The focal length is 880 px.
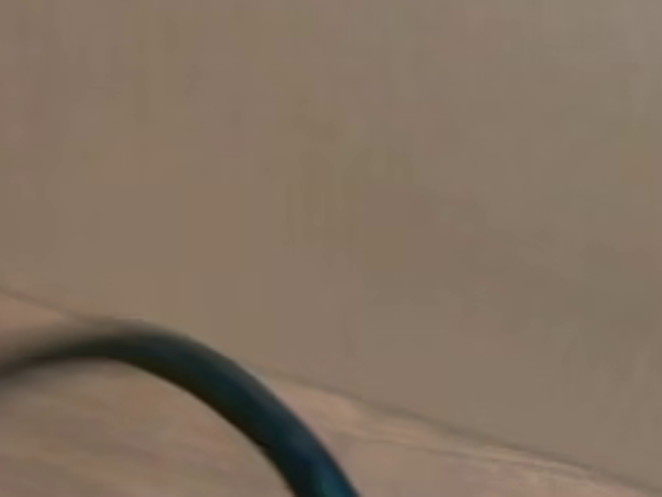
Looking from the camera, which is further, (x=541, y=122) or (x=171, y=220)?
(x=171, y=220)

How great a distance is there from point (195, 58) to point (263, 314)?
0.25 m

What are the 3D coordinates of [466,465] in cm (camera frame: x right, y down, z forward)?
(12.9, 20.7, 81.6)

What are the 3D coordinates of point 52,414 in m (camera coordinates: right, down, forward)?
(-0.240, 0.147, 0.796)

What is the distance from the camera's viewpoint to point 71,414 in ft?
2.62

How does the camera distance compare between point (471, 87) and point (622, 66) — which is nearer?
point (622, 66)

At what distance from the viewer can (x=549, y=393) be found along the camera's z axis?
0.80 metres

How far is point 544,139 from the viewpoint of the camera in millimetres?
668

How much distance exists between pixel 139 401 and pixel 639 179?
48.2cm

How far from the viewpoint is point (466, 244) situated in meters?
0.74

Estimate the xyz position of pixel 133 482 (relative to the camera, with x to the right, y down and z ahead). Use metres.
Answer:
(-0.163, 0.197, 0.750)

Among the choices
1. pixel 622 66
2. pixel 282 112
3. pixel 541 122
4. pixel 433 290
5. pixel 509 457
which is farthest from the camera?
pixel 509 457

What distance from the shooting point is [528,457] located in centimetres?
83.4

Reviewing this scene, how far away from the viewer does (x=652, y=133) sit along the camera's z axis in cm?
64.0

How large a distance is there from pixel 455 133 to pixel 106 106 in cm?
28.9

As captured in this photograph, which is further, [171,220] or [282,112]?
[171,220]

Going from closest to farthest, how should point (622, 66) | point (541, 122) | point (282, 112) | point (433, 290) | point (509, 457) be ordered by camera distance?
point (622, 66), point (541, 122), point (282, 112), point (433, 290), point (509, 457)

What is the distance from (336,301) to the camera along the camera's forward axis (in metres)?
0.81

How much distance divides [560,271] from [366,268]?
0.17m

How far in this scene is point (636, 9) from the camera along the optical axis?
23.50 inches

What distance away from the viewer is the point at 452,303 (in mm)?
775

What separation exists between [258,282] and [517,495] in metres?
0.31

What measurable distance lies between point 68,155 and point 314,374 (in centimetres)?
29.6
